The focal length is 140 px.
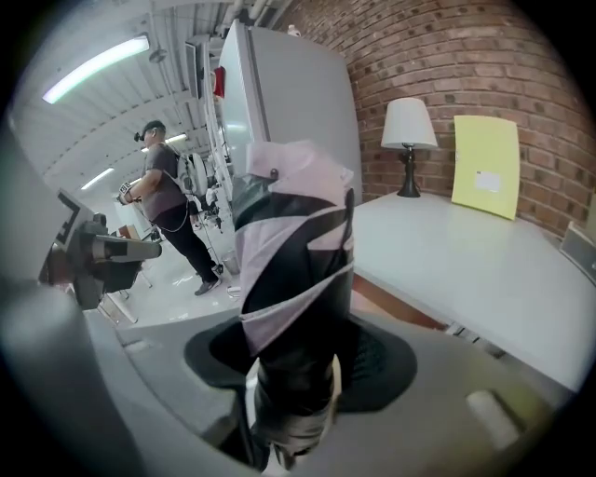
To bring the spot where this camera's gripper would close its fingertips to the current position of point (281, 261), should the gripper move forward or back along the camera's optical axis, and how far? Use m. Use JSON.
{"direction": "back", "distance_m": 0.041}

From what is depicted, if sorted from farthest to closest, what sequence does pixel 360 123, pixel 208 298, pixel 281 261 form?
1. pixel 208 298
2. pixel 360 123
3. pixel 281 261

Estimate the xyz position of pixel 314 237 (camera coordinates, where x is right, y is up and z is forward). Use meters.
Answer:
(0.008, 0.001, 0.065)

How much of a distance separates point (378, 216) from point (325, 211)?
35.7cm

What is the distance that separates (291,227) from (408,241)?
274 millimetres

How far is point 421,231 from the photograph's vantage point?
25.0cm

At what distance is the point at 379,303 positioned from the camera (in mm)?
343

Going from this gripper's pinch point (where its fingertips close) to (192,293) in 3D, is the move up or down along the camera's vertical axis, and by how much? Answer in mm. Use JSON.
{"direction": "down", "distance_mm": 545}

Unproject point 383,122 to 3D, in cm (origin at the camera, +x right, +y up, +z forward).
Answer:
(42.3, 58.0, 51.0)

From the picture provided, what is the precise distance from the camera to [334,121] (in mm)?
491

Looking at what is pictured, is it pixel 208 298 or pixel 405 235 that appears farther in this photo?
pixel 208 298

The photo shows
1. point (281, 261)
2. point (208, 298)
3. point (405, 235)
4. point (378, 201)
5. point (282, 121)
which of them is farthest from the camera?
point (208, 298)

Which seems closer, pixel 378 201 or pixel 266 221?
pixel 266 221

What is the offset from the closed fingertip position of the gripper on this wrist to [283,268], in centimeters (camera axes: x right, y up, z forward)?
(0.0, 3.9, -4.1)

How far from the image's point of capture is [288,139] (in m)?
0.413

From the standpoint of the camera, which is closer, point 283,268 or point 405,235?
point 283,268

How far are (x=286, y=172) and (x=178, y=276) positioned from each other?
234.4 centimetres

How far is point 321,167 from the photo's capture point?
0.232 ft

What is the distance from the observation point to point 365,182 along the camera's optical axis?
75.7 centimetres

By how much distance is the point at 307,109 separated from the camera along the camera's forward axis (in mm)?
411

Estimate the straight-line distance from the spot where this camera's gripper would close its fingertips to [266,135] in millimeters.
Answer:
469

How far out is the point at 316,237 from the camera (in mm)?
66

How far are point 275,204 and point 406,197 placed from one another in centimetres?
62.2

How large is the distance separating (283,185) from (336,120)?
67.8 cm

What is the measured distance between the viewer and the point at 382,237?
0.261 m

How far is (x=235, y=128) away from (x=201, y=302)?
144.9 centimetres

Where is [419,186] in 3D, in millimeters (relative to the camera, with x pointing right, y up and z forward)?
(565, 244, 507)
